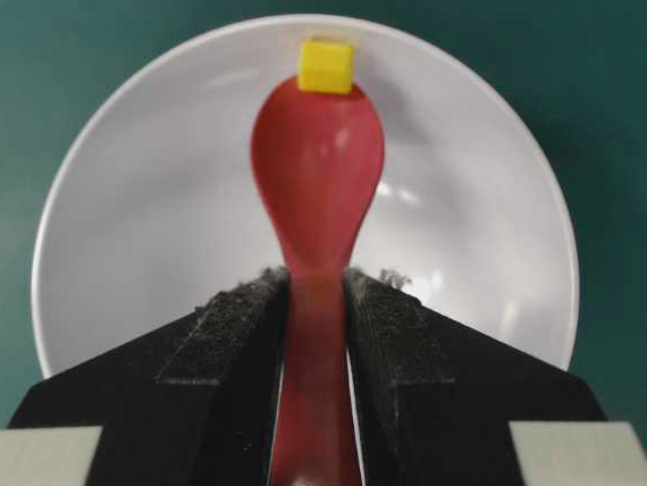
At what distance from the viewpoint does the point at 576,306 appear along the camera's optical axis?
0.644 feet

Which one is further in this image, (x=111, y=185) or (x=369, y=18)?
(x=369, y=18)

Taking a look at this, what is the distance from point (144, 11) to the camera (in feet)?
0.94

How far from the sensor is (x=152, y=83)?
0.704ft

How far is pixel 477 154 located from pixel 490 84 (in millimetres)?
60

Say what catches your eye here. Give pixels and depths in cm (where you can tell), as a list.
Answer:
- tiny yellow block [325, 66]
- large round white bowl [151, 202]: 23.9 cm

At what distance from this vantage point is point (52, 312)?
0.21m

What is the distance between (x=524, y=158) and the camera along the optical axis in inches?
7.97

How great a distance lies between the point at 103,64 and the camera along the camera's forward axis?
0.936 ft

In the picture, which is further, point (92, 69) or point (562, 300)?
point (92, 69)

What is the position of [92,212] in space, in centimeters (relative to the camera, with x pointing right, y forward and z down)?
(-7.0, 22.4, -0.9)

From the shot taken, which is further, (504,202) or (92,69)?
(92,69)

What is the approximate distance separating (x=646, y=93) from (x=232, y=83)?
0.15 metres

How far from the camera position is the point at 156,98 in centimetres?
22.0

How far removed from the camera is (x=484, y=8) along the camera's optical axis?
275 millimetres

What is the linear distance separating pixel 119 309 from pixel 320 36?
10.4cm

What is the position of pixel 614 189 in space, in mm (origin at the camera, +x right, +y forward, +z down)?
(104, 264, -19)

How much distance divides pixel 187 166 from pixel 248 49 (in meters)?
0.05
